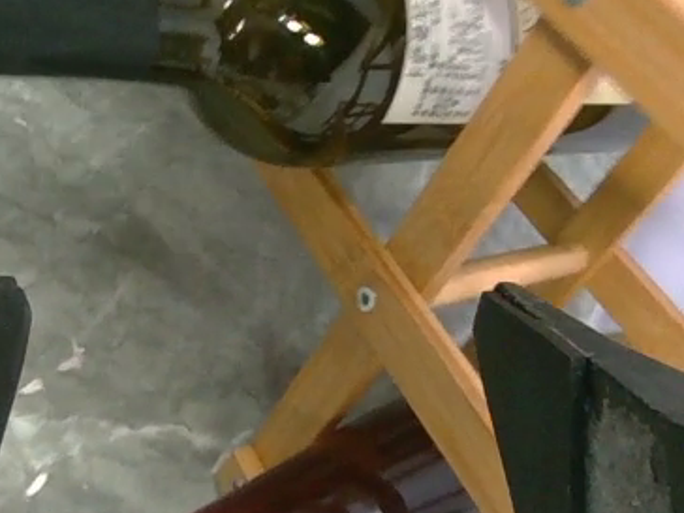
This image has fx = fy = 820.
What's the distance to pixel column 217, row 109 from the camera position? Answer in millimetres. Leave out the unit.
207
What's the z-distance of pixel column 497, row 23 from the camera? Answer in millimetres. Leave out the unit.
229
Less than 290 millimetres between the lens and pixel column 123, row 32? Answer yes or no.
yes
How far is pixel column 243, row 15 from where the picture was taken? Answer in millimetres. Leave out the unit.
196
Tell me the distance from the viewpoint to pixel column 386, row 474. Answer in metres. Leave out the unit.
0.257
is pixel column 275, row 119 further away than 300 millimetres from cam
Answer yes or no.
no
